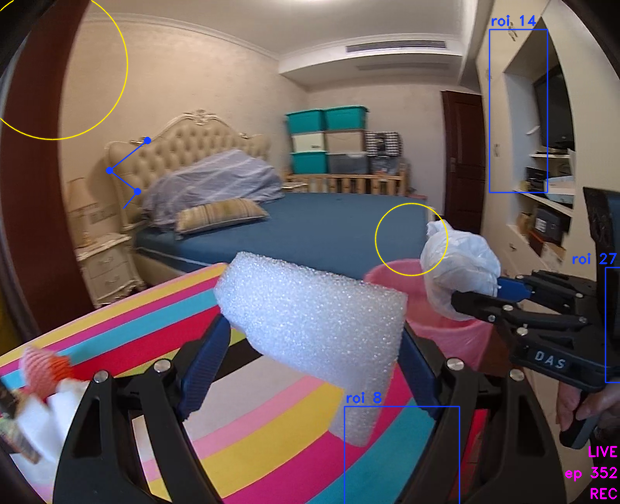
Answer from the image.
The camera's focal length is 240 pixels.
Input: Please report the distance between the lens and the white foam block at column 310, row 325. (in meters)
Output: 0.08
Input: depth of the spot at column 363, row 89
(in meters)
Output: 3.26
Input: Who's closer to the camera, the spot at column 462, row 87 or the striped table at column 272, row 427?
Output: striped table at column 272, row 427
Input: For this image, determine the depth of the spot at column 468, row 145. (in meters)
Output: 2.67
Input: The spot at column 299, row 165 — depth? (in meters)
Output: 3.40
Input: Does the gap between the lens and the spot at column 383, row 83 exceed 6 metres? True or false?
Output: false
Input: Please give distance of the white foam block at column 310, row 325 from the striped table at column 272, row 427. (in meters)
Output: 0.17
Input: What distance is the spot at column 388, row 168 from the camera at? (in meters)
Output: 2.84
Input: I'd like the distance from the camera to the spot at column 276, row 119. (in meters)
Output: 3.08
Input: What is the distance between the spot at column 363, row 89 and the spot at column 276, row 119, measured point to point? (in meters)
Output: 1.60
